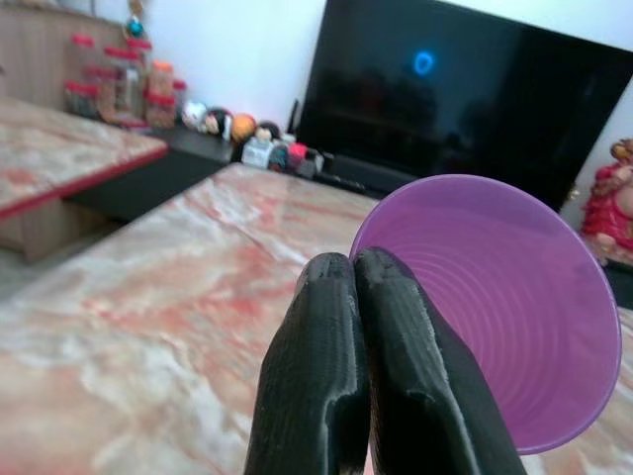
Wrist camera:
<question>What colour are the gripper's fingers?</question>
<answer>The gripper's fingers are black.</answer>
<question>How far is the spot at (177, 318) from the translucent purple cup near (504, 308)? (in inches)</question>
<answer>13.6 in.</answer>
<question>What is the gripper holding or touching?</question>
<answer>The gripper is pinching the rim of a cup between its two fingers.</answer>
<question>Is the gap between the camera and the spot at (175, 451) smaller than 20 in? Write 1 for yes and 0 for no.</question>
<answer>1</answer>
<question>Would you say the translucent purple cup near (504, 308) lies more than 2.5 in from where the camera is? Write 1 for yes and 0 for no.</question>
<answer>1</answer>
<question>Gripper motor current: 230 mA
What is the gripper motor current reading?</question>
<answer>The gripper motor current is 230 mA.</answer>
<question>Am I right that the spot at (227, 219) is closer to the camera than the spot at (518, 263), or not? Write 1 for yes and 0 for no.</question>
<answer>0</answer>
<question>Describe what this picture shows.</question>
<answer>A black two-fingered gripper has hold of a purple cup above a marbled surface, with a large dark screen, red-lidded jars and small figurines in the background.</answer>
